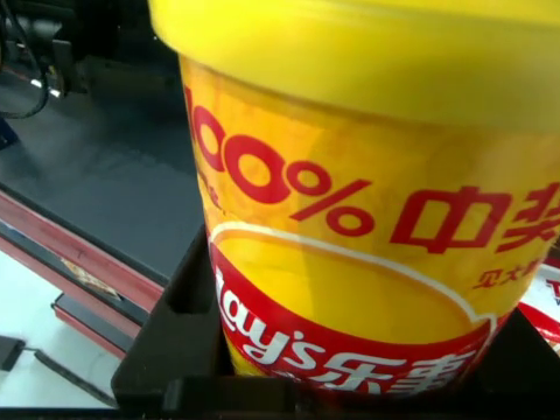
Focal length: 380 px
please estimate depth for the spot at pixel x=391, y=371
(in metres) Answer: 0.066 metres
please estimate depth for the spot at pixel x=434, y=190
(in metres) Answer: 0.046 metres
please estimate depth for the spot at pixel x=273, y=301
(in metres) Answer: 0.063 metres
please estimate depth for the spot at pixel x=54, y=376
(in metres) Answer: 1.321 metres
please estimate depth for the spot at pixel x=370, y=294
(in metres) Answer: 0.057 metres
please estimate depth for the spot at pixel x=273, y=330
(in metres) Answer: 0.067 metres
